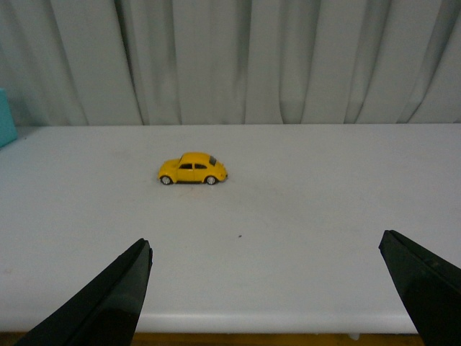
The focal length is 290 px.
[INFO] lateral correction for the toy at pixel (x=196, y=167): Left
[INFO] axial distance tip to the toy at pixel (x=196, y=167): 0.33 m
